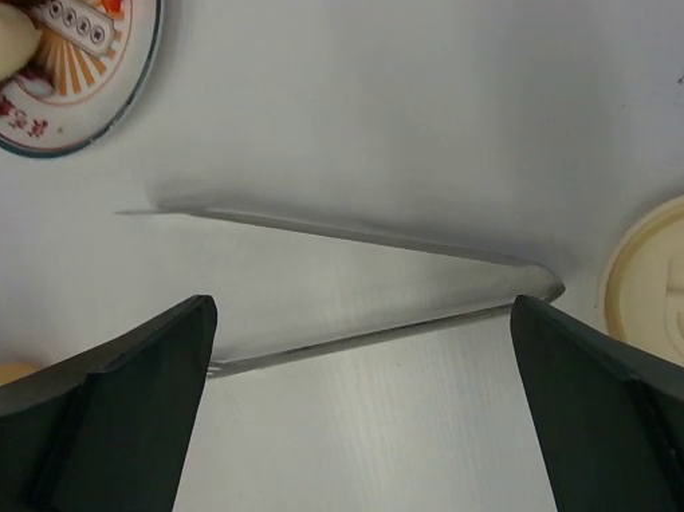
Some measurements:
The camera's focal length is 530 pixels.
From the look of it, the spot at (425, 20) is 29.0 cm from the camera.
From the look of it, the spot at (162, 189) is 36.3 cm from the camera.
The spot at (467, 479) appears at a camera distance of 30.9 cm.
Out of the spot at (614, 398) and the spot at (132, 211), closest to the camera is the spot at (614, 398).
The depth at the spot at (462, 227) is 29.5 cm.
